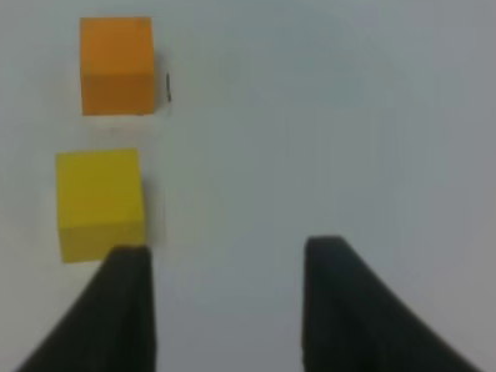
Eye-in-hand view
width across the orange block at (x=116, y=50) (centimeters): 3.8
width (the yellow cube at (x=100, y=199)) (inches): 1.5
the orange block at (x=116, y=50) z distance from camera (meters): 0.401
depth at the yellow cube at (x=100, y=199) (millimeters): 349
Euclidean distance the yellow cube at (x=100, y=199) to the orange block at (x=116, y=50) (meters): 0.089
